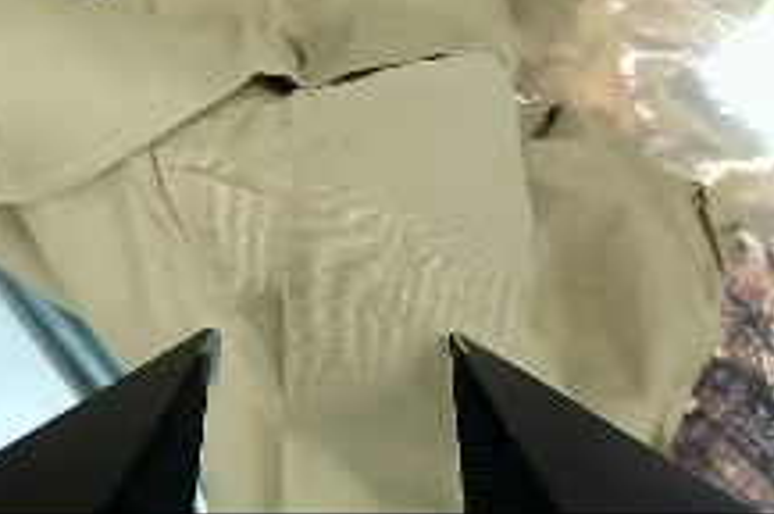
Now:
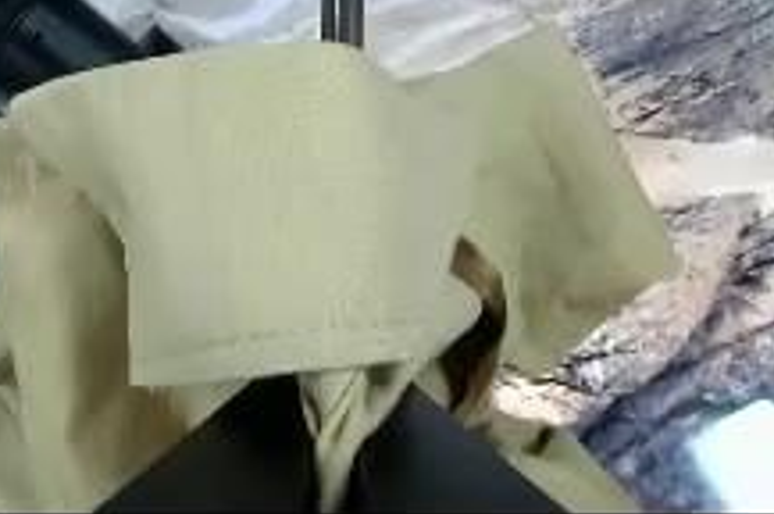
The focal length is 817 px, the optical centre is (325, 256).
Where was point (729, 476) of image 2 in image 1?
[746, 107]
